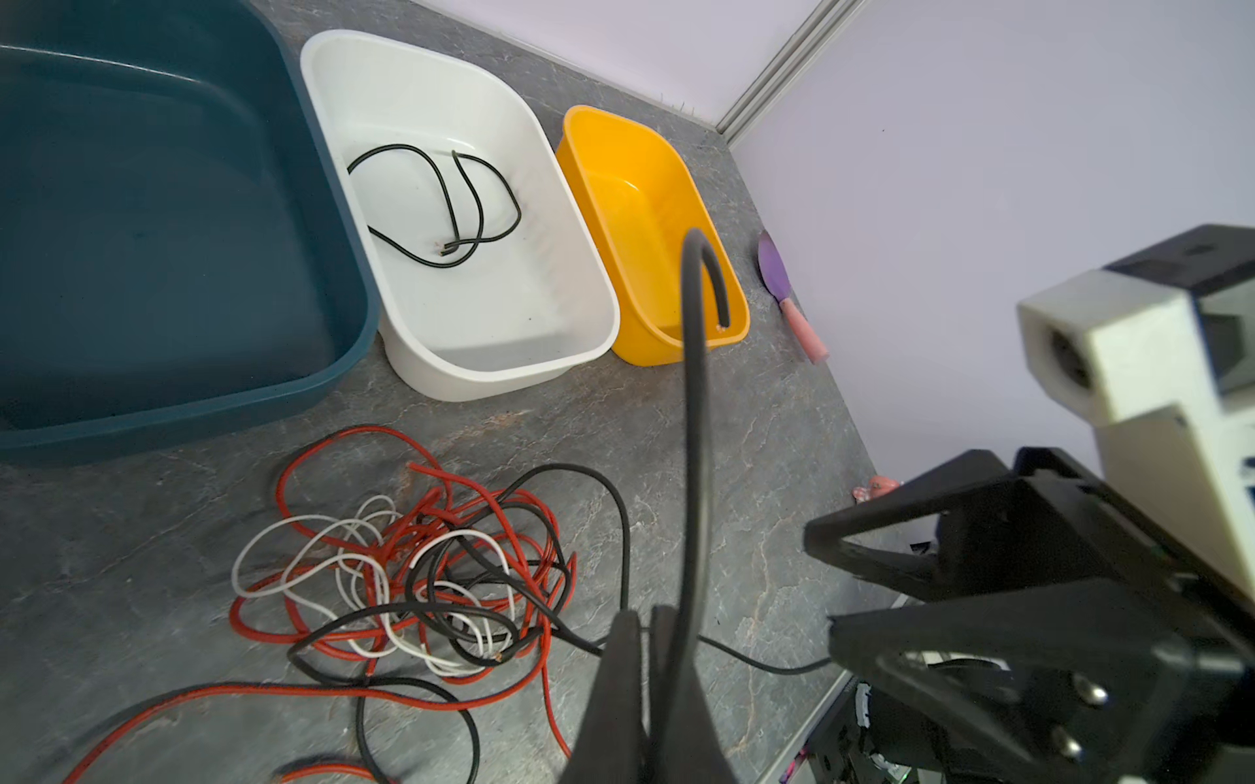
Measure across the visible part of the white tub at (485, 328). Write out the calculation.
Physical size ≈ 25.1 cm
Opposite edges: (418, 47), (519, 387)
Apparent size = √((519 − 418)² + (387 − 47)²) = 355 px
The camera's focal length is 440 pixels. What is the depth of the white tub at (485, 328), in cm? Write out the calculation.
Depth = focal length × physical size / apparent size = 440 × 25.1 / 355 = 31.1 cm
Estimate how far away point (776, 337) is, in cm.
60.8
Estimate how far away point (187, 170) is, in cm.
25.7
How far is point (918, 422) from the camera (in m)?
0.63
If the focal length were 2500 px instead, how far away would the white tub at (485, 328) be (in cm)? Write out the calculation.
Depth = focal length × physical size / apparent size = 2500 × 25.1 / 355 = 176.8 cm
